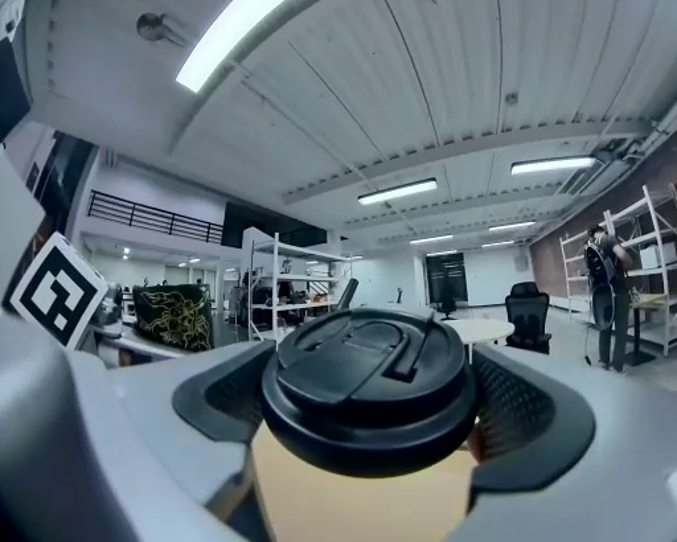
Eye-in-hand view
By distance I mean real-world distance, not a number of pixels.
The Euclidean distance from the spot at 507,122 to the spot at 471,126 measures 41 cm.
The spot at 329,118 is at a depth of 164 cm.
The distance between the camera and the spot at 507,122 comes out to 129 cm.
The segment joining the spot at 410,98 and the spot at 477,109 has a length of 70 cm.
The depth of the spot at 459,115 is 138 cm.
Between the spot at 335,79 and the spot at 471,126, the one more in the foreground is the spot at 335,79.
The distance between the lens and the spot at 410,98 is 131 cm.
